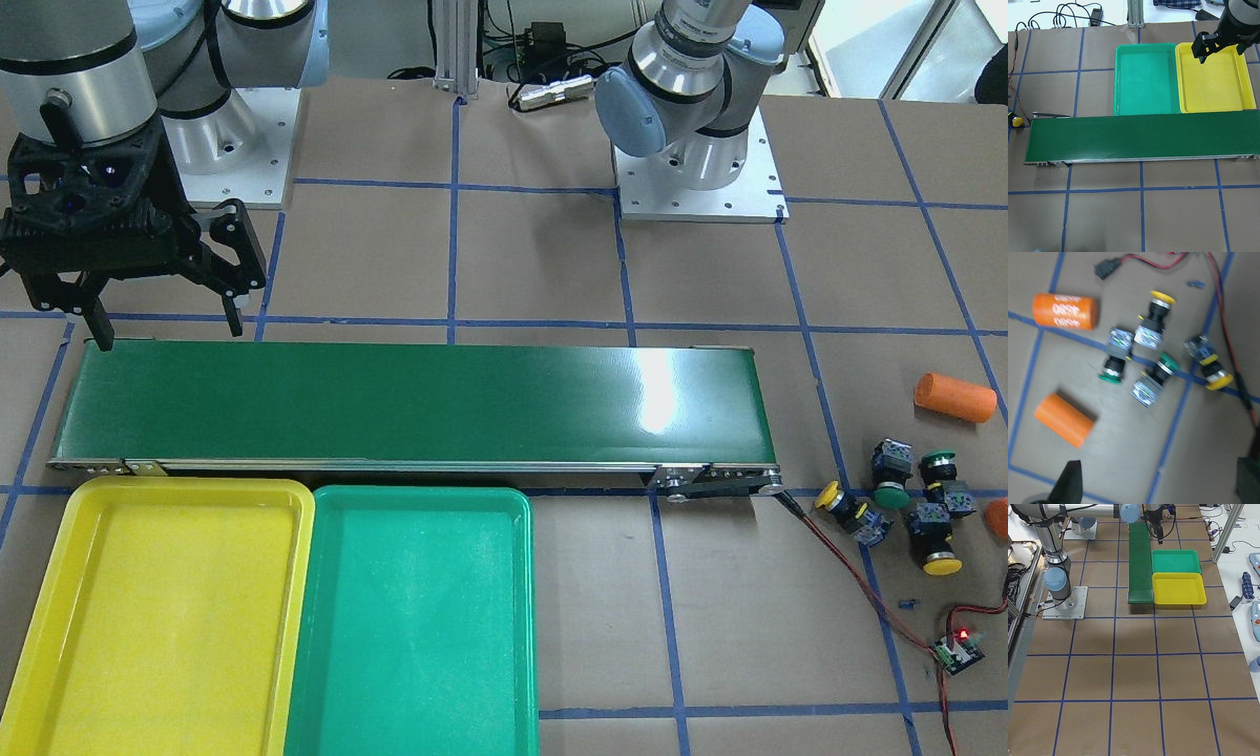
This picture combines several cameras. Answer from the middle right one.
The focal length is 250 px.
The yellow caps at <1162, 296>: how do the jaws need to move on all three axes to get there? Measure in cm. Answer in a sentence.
It needs 2.3 cm right, 14.4 cm up and 22.3 cm forward.
